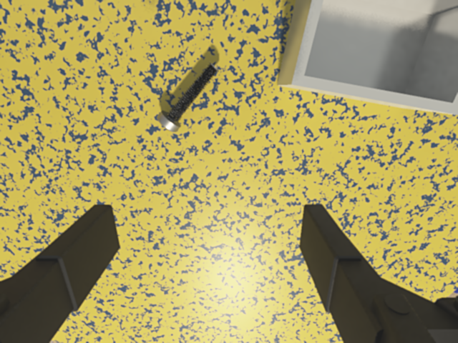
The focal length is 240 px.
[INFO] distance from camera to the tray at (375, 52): 0.179 metres
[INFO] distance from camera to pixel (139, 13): 0.175 metres
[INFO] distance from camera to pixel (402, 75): 0.184 metres
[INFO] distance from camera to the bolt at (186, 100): 0.182 metres
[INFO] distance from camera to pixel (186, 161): 0.213 metres
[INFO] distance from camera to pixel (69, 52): 0.184 metres
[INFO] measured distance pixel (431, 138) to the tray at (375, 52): 0.090 metres
